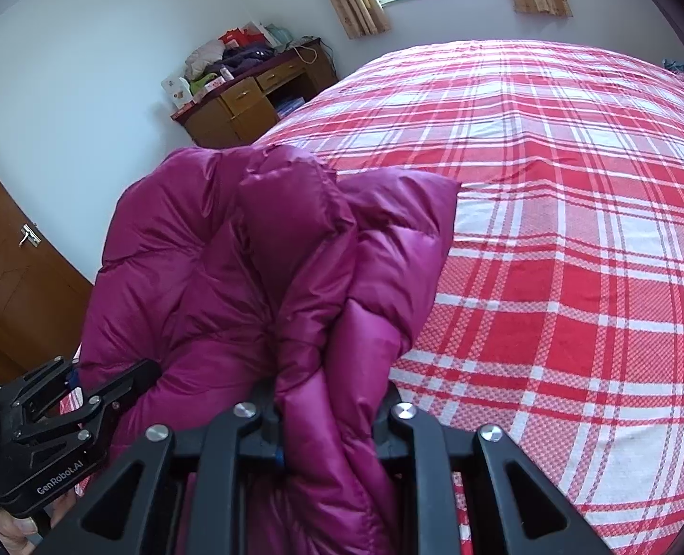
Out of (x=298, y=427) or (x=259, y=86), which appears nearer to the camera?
(x=298, y=427)

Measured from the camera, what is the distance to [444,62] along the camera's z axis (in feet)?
1.798

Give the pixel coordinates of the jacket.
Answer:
(215, 267)

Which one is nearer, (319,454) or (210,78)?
(319,454)

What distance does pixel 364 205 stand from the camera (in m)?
0.140

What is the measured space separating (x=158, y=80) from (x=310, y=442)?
2276 mm

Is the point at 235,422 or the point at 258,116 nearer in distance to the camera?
the point at 235,422

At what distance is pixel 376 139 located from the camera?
33.6cm

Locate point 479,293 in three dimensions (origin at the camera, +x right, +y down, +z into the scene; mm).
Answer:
(77, 9, 150)

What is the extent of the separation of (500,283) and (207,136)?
201.8 centimetres

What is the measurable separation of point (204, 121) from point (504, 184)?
190.0 centimetres

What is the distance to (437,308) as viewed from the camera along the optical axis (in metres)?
0.155

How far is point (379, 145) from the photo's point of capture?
32.5 cm

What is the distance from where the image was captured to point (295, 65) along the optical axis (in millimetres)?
1664

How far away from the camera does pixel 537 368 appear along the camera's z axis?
110mm

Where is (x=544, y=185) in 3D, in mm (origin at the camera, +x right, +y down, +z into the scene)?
(160, -72, 179)

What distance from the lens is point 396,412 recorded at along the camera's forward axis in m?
0.085

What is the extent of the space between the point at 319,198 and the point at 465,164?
0.174 m
